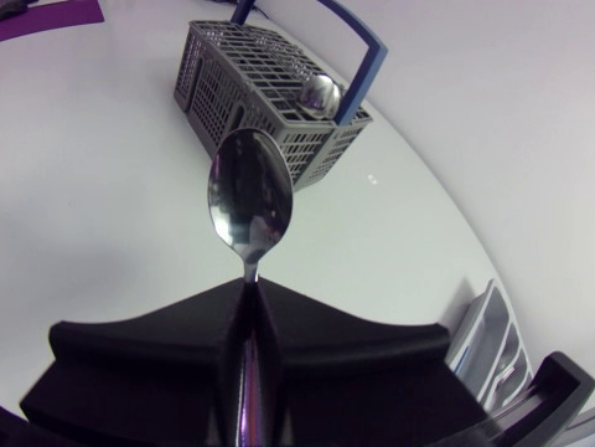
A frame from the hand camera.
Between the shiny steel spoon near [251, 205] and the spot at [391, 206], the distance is 398 millimetres.
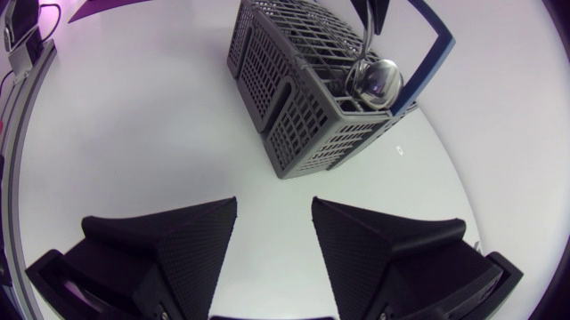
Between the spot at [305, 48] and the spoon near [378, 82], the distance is 70 millimetres.
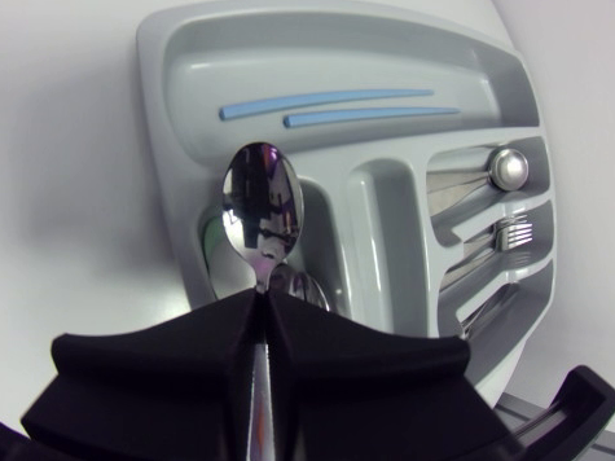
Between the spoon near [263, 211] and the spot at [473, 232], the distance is 186 millimetres.
